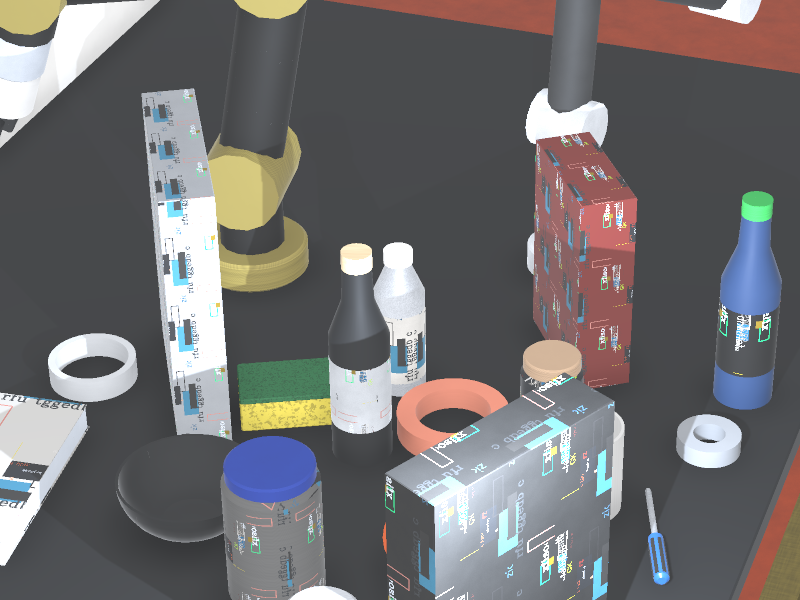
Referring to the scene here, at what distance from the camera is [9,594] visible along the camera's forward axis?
6.822 feet

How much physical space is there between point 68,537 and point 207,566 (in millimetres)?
143

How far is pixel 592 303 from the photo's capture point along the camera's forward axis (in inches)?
89.70

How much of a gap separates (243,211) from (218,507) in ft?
1.334

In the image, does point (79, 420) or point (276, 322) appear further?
point (276, 322)

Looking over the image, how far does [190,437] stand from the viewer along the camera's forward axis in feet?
7.203

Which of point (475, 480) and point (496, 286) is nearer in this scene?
point (475, 480)

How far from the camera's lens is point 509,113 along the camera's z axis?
111.88 inches

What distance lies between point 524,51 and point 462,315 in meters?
0.638

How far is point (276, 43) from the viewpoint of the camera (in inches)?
92.74

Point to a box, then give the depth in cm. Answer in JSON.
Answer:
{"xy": [584, 255], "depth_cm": 224.4}

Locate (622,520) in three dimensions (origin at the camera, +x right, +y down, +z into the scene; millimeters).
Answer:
(212, 210, 2155)

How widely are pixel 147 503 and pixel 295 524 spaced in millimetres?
239

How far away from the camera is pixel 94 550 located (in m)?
2.131

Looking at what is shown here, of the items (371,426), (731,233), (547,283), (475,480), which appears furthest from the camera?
(731,233)

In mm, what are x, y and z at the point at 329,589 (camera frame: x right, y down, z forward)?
(-59, 242, 1890)

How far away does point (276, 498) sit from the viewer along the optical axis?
196.9 centimetres

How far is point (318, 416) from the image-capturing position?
2.283 meters
